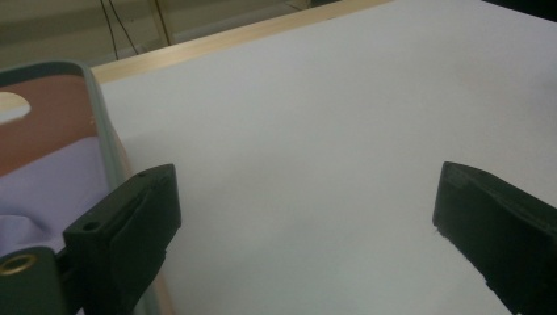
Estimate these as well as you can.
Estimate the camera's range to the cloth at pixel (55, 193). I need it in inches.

Approximately 8.2 inches.

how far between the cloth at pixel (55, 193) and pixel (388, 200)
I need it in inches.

Approximately 10.1 inches.

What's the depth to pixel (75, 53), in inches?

Approximately 46.3 inches.

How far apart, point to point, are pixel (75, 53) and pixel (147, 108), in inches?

Approximately 45.9 inches.

